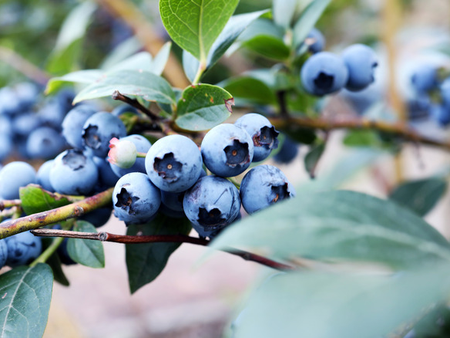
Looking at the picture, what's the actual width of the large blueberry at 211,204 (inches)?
0.6 inches
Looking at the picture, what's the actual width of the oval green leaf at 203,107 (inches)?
0.5 inches
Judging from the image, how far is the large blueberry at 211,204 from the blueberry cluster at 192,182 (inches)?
0.3 inches
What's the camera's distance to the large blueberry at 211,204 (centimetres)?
14.4 centimetres
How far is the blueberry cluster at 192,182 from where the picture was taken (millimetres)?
147 millimetres
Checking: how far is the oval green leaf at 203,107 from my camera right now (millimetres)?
168 millimetres
